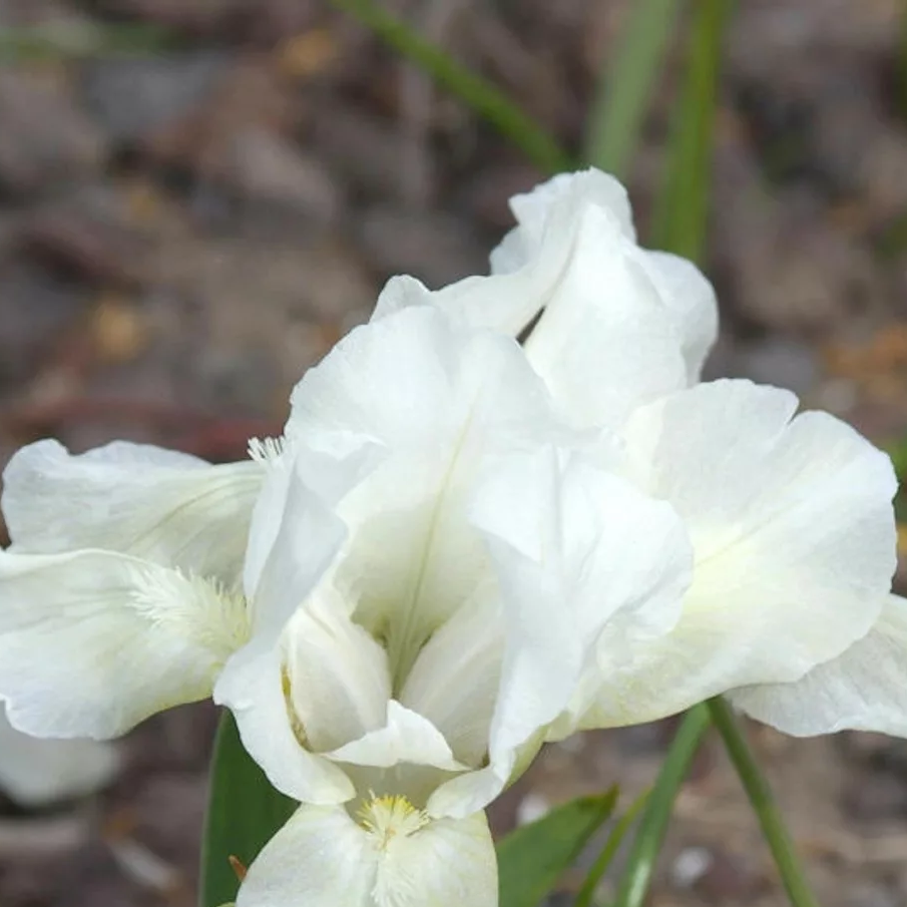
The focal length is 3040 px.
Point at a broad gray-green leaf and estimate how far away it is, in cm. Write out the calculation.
Position in the image: (236, 815)
Edge pixels: (225, 902), (235, 718)
Apparent size = sqrt((235 - 225)^2 + (902 - 718)^2) = 184 px
Real size ≈ 1.7 cm
Distance from the camera = focal length * real size / apparent size = 3040 * 1.7 / 184 = 28.1 cm
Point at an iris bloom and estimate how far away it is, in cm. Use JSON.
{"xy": [460, 637], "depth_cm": 25.1}
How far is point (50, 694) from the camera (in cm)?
25.3
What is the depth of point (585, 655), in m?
0.241
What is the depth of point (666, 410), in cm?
25.3
